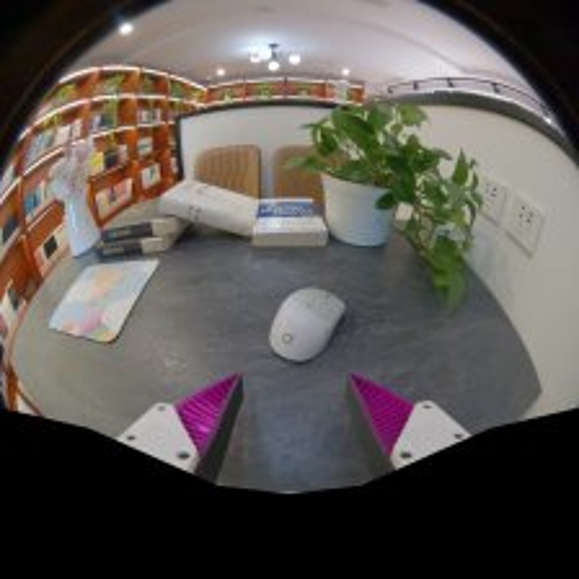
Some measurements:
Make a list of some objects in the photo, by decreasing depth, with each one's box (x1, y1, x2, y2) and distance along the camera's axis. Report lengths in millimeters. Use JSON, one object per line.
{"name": "brown chair", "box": [194, 145, 261, 199], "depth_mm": 1140}
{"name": "brown chair", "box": [274, 145, 326, 212], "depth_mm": 977}
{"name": "book", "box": [253, 199, 328, 246], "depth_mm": 445}
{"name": "book", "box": [158, 178, 258, 238], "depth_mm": 416}
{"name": "book", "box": [101, 199, 186, 243], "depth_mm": 404}
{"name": "book", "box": [96, 222, 189, 258], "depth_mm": 396}
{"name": "white vase", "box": [321, 173, 393, 246], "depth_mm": 388}
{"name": "potted green plant", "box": [284, 103, 483, 313], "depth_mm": 302}
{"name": "white computer mouse", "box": [269, 287, 346, 362], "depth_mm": 233}

